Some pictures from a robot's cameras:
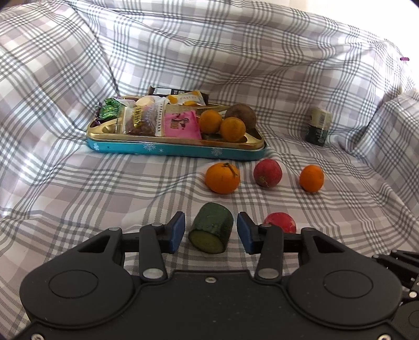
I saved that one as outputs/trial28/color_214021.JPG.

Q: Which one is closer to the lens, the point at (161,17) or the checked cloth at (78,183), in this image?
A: The checked cloth at (78,183)
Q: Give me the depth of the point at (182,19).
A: 34.9 cm
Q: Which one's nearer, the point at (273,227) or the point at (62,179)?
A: The point at (273,227)
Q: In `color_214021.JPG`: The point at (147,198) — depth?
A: 21.3 cm
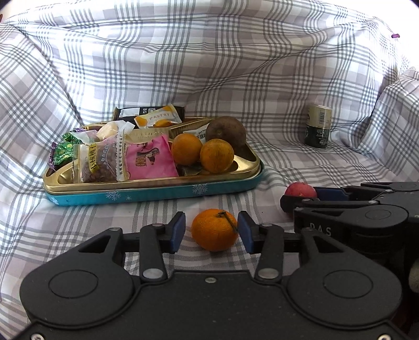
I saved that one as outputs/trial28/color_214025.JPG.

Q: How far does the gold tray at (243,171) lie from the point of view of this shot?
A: 23.0 cm
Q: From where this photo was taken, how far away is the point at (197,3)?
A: 25.4 cm
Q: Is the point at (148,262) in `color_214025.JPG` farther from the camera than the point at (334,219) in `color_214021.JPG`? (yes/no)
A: No
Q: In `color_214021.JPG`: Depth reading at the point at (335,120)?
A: 44.6 cm
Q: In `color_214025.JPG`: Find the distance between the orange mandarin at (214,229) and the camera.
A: 15.5 cm
